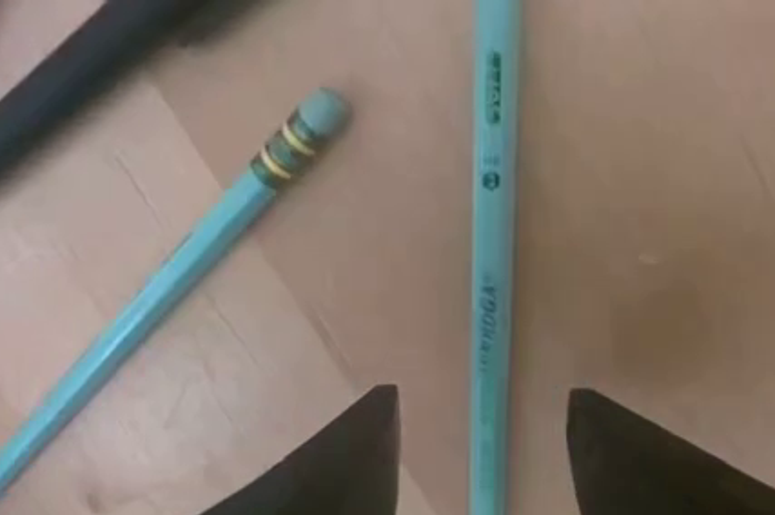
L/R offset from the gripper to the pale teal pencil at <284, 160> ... Left: 3.9 centimeters
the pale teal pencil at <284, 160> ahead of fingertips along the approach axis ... 1.9 centimeters
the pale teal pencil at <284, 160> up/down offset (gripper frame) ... Up: 4.5 centimeters
